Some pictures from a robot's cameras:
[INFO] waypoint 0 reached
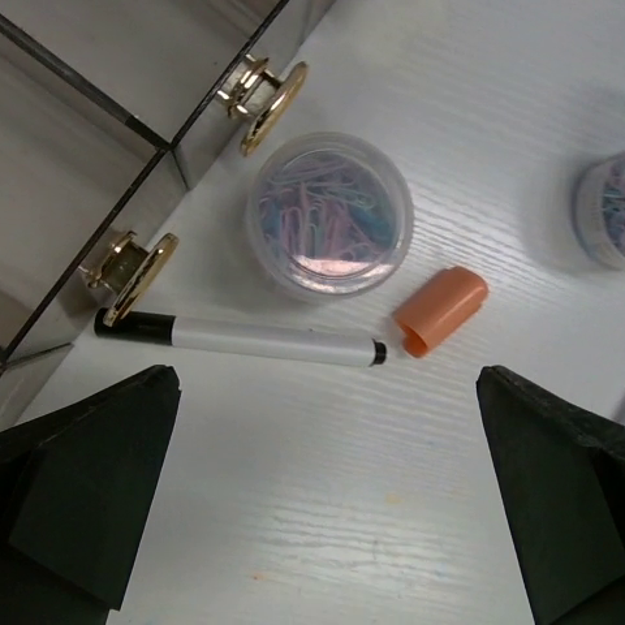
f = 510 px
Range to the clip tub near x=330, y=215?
The clip tub near x=330, y=215 sits about 18.6 cm away.
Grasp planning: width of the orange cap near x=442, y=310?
About 2.5 cm, judging by the image.
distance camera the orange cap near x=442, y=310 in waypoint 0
The orange cap near x=442, y=310 in waypoint 0 sits about 22.2 cm away.
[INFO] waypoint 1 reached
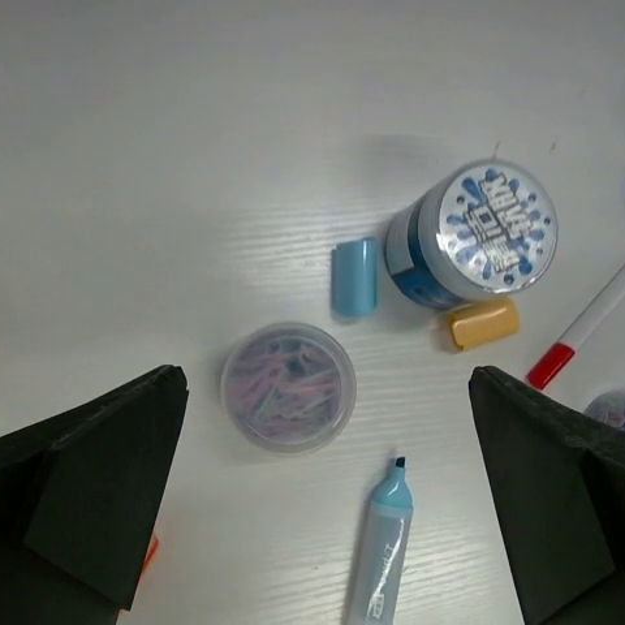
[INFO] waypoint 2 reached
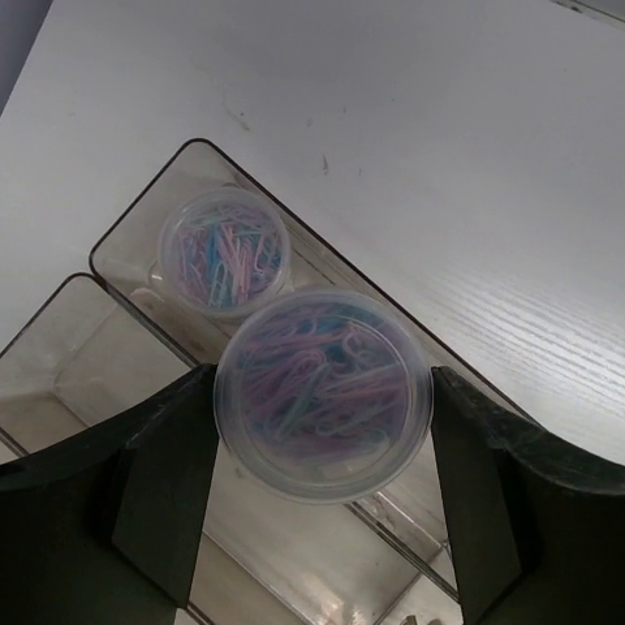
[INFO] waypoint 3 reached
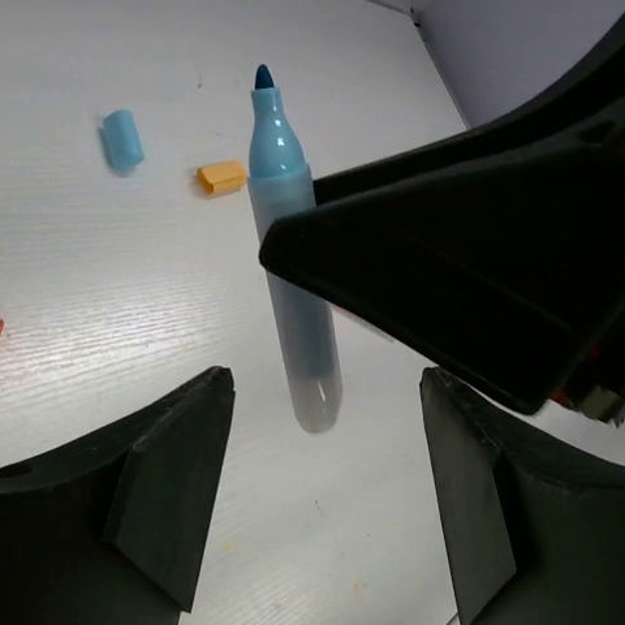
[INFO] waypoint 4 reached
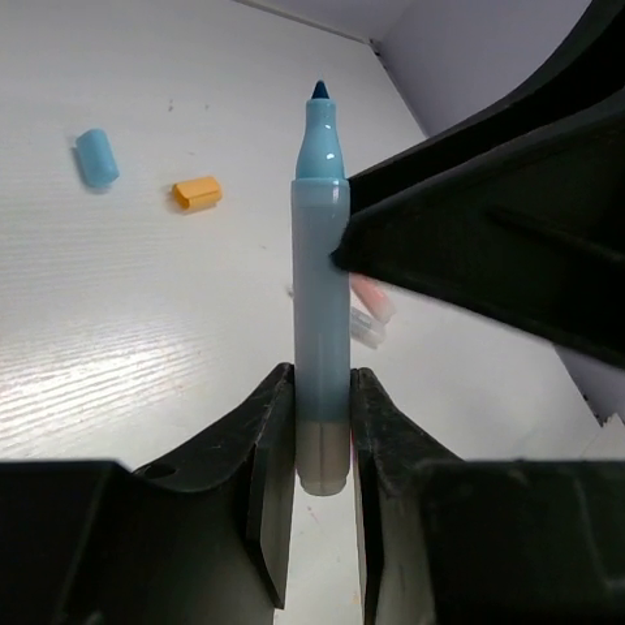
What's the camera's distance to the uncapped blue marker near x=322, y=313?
Estimated at 12.2 cm.
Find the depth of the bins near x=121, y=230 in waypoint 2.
About 22.7 cm from the camera.
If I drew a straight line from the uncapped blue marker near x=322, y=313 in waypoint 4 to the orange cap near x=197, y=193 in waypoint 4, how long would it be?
My estimate is 33.3 cm.
